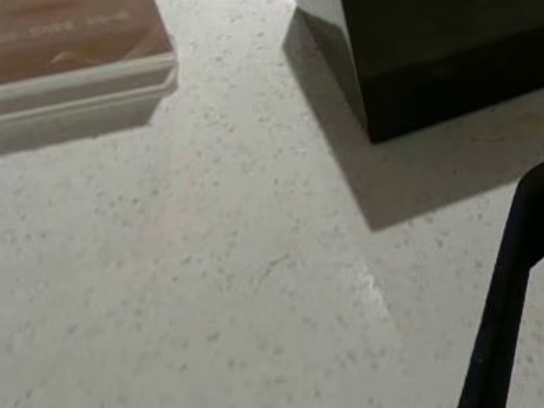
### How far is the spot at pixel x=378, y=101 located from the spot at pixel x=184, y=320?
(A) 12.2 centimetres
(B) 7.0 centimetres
A

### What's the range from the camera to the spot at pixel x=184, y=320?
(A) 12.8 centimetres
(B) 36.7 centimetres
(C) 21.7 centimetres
B

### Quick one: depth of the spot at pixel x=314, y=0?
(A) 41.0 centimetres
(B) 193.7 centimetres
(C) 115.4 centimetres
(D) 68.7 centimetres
A

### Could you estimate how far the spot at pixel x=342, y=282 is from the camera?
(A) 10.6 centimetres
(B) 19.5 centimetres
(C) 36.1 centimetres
C

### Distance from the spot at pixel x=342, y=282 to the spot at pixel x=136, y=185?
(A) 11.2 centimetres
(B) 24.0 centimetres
A

